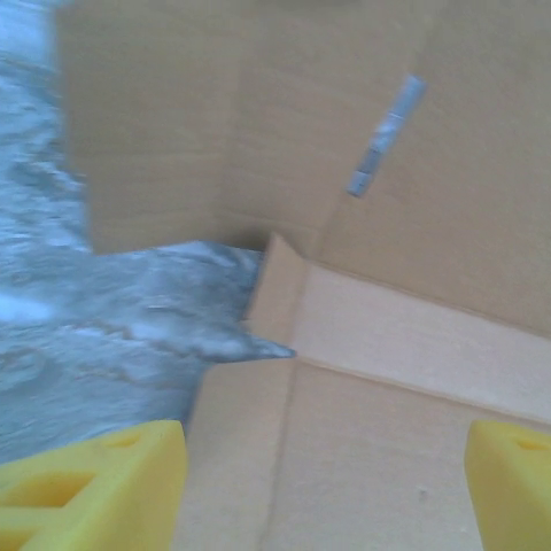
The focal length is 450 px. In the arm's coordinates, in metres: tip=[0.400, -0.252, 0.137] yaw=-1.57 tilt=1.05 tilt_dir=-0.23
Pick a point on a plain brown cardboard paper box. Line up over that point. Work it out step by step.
Plain brown cardboard paper box: pixel (521, 207)
Where the gripper would land: (221, 500)
Gap right in the image ≈ 0.104 m
Gap up in the image ≈ 0.116 m
Image right, in the arm's axes = (cos(yaw), sin(yaw)) = (cos(-1.57), sin(-1.57)) = (0.001, -1.000)
Image up, in the arm's axes = (-sin(yaw), cos(yaw)) = (1.000, 0.001)
Move = gap right × image right + gap up × image up = 0.104 × (0.001, -1.000) + 0.116 × (1.000, 0.001) = (0.116, -0.104) m
Target = tip + move = (0.400, -0.252) + (0.116, -0.104) = (0.516, -0.356) m
Distance to move = √(0.116² + (-0.104)²) = 0.156 m
Lined up before the move (within 0.02 m)? 0.156 ≥ 0.02, so no
